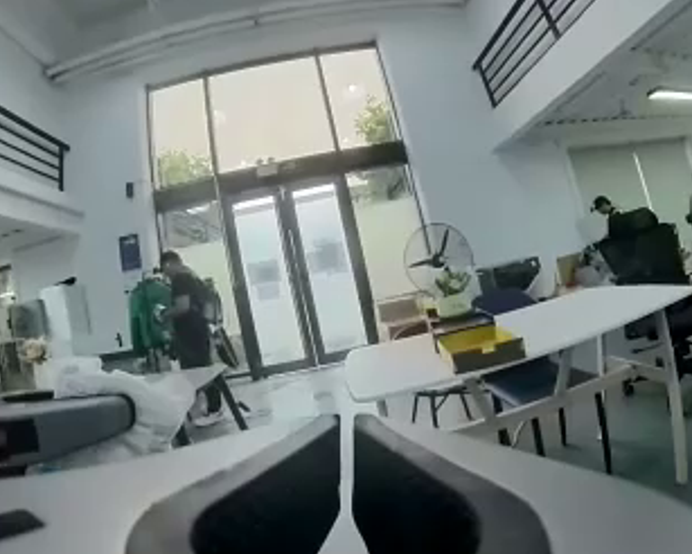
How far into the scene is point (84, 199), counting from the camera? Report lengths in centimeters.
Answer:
The camera is 391.2 centimeters from point (84, 199).
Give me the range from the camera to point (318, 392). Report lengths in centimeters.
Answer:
Estimated at 336.4 centimeters.
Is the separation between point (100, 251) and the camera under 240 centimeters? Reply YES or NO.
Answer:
NO
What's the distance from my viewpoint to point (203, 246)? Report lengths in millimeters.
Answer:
About 4295 millimeters from the camera.
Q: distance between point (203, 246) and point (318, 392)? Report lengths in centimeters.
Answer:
They're about 242.1 centimeters apart.
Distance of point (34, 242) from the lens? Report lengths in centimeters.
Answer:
377.1 centimeters from the camera.
